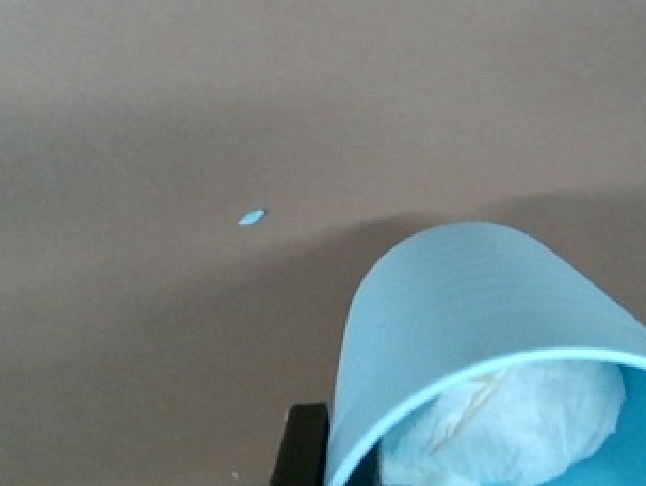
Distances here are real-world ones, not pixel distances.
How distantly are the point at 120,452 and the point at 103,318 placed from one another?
0.042 meters

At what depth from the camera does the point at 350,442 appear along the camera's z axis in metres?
0.130

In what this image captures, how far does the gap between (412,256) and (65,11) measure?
0.111 m

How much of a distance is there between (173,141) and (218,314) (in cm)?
5.0

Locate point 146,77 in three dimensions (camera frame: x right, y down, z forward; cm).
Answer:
(-4.7, -4.4, 21.9)

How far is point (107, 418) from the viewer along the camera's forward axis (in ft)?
0.823

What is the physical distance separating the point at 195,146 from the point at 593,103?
0.348ft

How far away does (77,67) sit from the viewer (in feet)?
0.724

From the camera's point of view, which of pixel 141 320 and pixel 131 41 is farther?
pixel 141 320

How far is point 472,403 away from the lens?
0.182 m

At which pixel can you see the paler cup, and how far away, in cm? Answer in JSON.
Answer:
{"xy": [557, 476], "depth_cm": 18.8}

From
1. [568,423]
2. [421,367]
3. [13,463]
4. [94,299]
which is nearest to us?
[421,367]

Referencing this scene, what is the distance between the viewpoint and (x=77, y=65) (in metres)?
0.220

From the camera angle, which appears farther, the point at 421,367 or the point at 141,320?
the point at 141,320

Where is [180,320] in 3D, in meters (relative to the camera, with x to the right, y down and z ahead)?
(-0.039, 0.021, 0.239)

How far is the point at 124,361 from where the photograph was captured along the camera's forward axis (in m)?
0.245

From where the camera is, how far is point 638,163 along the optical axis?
21.2 cm

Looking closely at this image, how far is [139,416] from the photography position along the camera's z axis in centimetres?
25.0
